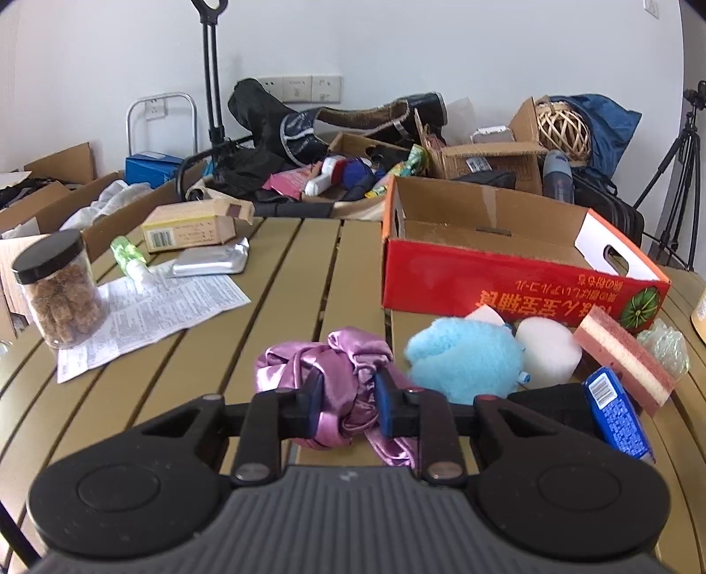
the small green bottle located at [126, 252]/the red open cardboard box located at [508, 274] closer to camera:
the red open cardboard box
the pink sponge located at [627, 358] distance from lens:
179 mm
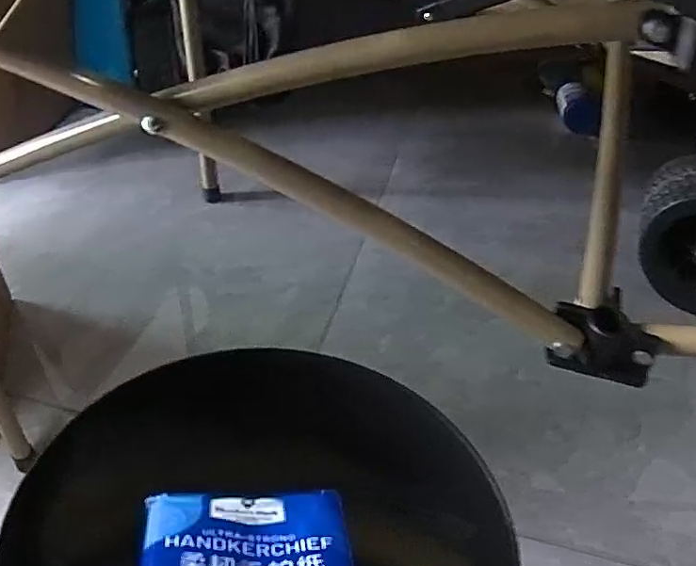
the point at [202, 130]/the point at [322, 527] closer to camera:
the point at [322, 527]
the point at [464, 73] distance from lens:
1196 mm
